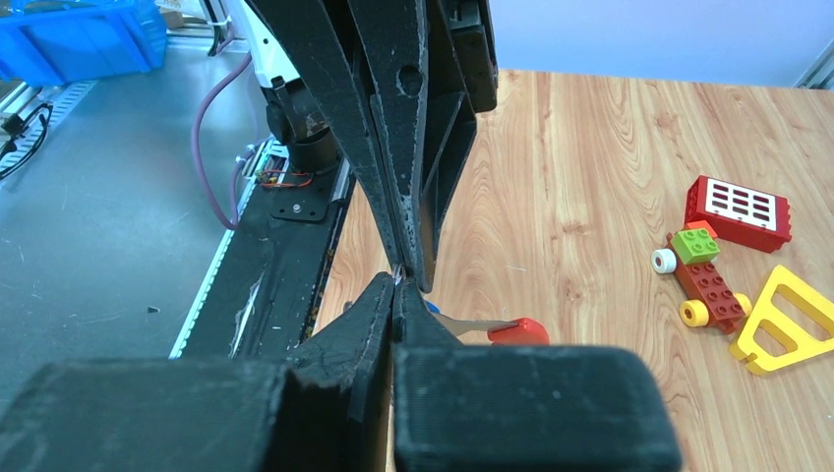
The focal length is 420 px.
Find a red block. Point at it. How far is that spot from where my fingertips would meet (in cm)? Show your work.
Where the fingertips would meet: at (395, 284), depth ≈ 14.9 cm
Red block: at (745, 213), depth ≈ 48.5 cm
Ahead = object depth - fingertip depth = 48.5 - 14.9 = 33.6 cm
Right of the fingertips ≈ 39.3 cm
Down from the fingertips ≈ -4.1 cm
Total distance = sqrt(ahead^2 + right^2 + down^2) = sqrt(33.6^2 + 39.3^2 + (-4.1)^2) = 51.9 cm
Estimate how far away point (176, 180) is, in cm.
57.2
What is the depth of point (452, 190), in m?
0.182
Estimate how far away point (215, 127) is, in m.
0.632
